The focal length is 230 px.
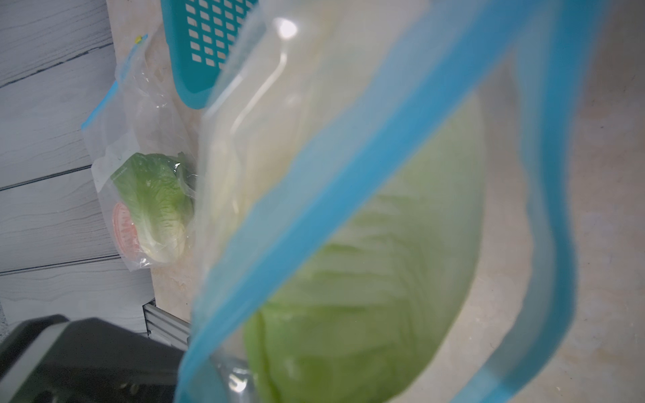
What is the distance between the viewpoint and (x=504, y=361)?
0.695ft

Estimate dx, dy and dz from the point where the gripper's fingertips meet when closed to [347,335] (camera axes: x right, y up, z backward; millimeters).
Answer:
(20, -31, -67)

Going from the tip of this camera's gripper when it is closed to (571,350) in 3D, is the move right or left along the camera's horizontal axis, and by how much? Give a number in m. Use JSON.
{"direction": "right", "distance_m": 0.209}

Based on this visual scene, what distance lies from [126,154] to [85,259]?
0.312 m

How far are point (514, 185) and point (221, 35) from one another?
309 mm

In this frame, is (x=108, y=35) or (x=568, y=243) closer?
(x=568, y=243)

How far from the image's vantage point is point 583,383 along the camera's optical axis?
0.608 feet

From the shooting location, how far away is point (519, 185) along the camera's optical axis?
0.177 meters

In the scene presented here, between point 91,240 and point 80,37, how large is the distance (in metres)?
0.380

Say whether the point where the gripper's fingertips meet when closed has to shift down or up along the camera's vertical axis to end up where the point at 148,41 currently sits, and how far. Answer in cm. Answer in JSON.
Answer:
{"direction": "up", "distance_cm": 33.6}

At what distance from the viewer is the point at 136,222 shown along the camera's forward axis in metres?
0.359

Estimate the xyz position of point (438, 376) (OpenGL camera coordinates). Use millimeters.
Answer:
(131, -165, -245)

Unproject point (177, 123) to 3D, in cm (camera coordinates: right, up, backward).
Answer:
(-24.4, 14.6, -39.1)

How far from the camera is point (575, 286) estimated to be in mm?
177

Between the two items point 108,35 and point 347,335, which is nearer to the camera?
point 347,335

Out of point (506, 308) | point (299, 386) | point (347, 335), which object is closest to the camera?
point (299, 386)

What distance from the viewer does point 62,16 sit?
0.421 m

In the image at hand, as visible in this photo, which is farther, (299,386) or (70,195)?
(70,195)

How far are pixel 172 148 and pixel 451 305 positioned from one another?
456 mm

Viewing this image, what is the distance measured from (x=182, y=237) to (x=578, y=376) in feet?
1.615

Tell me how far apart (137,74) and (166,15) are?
291mm

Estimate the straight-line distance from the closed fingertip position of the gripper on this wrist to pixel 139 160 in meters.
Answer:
0.373

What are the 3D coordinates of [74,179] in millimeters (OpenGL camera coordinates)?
(-496, 66, -458)

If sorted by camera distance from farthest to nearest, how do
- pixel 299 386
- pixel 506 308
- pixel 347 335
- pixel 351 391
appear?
pixel 506 308, pixel 347 335, pixel 299 386, pixel 351 391

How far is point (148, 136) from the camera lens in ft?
1.176

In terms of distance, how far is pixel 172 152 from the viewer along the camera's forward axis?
378 millimetres

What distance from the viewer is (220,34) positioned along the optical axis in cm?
24.0
